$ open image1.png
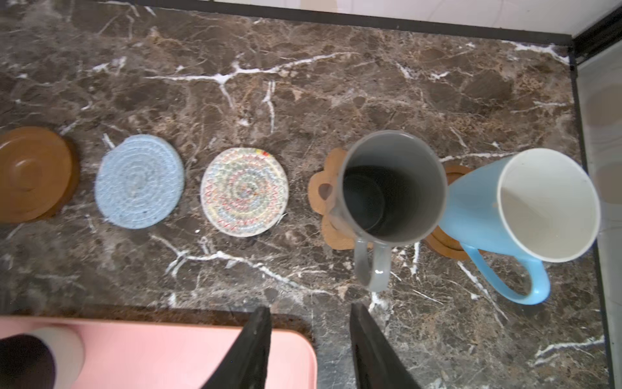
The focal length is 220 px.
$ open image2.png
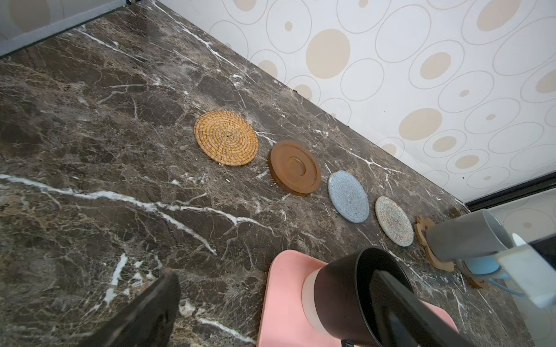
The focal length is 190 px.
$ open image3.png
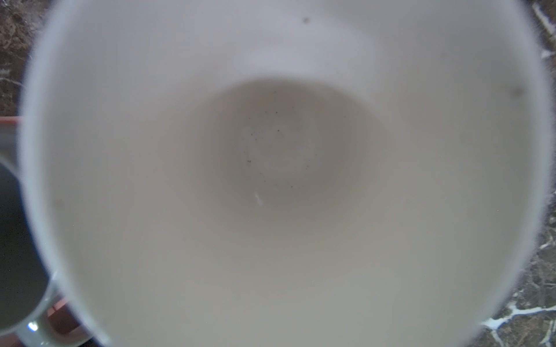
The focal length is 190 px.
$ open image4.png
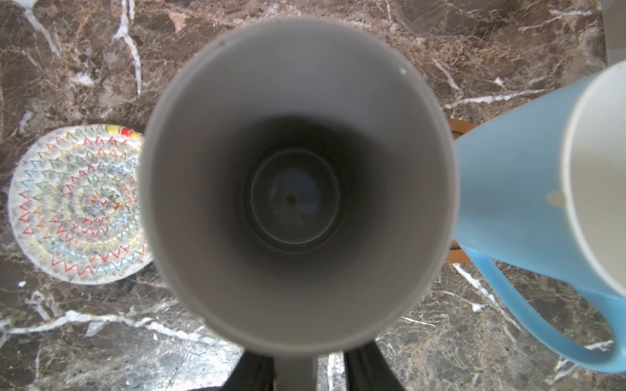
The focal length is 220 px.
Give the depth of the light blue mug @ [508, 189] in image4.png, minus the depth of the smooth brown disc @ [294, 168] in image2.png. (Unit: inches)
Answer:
-11 inches
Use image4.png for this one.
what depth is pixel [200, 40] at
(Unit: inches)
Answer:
7 inches
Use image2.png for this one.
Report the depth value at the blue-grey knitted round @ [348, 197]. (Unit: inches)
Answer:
16 inches
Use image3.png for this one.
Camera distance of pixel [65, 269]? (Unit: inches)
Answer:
2 inches
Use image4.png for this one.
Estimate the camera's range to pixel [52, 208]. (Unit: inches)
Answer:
6 inches
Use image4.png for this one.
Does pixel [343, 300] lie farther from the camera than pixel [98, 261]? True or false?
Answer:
false
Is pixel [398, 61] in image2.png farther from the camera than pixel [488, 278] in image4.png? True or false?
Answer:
true
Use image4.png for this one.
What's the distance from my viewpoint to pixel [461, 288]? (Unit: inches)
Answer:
7 inches
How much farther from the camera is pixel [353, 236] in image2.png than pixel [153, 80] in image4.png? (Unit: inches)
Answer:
8 inches
